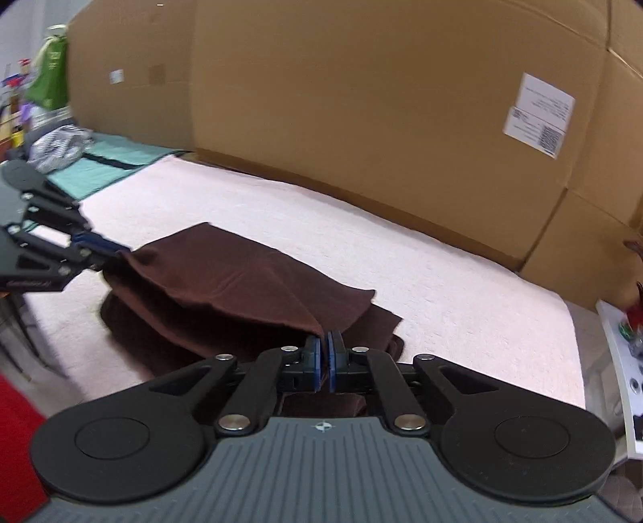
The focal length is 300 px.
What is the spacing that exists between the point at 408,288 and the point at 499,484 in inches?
12.41

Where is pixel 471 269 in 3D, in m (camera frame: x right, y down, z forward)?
(0.208, 0.006, 0.392)

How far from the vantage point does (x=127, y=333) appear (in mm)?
203

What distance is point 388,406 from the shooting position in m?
0.063

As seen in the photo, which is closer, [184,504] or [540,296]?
[184,504]

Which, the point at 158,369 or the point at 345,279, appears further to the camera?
the point at 345,279

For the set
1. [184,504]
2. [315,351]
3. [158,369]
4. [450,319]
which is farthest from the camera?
[450,319]

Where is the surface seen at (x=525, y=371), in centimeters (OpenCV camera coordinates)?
(21.5, 11.5, 25.6)

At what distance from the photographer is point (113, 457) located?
38mm

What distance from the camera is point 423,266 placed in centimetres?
38.3

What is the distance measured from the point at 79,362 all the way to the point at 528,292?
1.819 feet

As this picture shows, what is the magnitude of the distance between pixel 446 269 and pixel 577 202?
0.203 m

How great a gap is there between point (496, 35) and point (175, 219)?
1.550ft

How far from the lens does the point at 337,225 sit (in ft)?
1.413

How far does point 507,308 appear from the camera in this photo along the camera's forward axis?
1.103 ft

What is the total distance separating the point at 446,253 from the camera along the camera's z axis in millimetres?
414

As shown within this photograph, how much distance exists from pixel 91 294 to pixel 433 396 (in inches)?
13.72

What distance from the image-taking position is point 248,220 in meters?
0.412

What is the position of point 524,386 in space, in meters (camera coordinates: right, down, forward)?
(0.206, 0.125, 0.241)

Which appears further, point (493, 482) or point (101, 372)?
point (101, 372)

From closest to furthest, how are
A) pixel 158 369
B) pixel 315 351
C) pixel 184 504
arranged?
pixel 184 504, pixel 315 351, pixel 158 369

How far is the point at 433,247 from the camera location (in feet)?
1.393

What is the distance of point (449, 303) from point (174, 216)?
1.293ft
